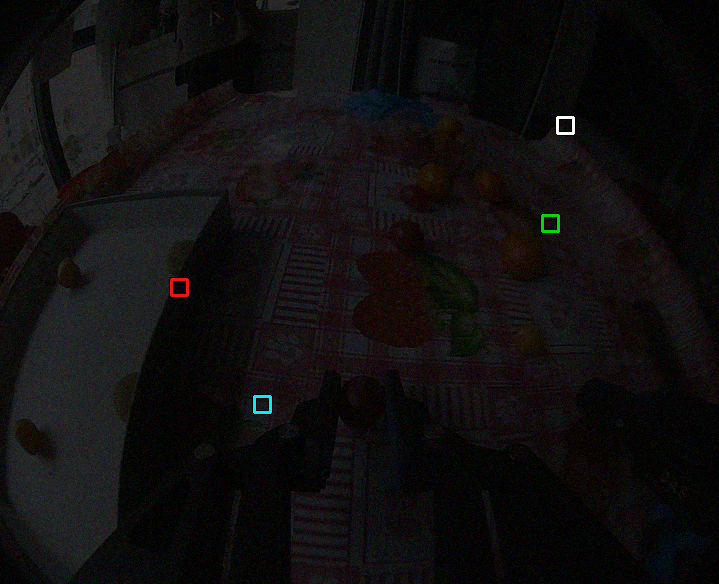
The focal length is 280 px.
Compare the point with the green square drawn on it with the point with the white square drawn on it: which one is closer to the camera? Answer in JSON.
{"result": "point with the green square drawn on it"}
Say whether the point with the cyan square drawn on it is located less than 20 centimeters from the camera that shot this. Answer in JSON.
{"result": true}
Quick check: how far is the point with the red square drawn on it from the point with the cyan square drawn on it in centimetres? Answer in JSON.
{"result_cm": 7.4}
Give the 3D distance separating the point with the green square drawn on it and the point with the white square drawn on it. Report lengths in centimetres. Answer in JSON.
{"result_cm": 213.9}
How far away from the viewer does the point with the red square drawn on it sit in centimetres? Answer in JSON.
{"result_cm": 12.1}
